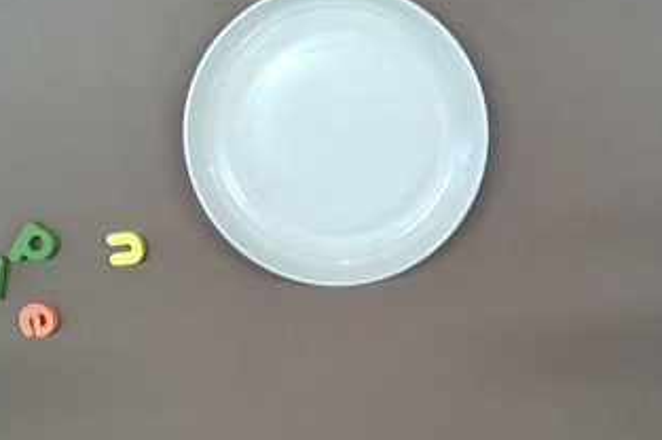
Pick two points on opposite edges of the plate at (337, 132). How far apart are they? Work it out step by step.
Real span ≈ 19.8 cm
Edges: (185, 133), (487, 133)
Span in pixels = 487 - 185 = 302 px
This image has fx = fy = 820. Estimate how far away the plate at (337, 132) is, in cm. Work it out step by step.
Depth = focal length × real span / span in pixels = 820 × 19.8 / 302 = 53.8 cm
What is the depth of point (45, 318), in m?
0.59
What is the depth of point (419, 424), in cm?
59.9
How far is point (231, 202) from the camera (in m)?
0.56
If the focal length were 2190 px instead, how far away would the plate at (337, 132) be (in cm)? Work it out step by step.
Depth = focal length × real span / span in pixels = 2190 × 19.8 / 302 = 143.6 cm
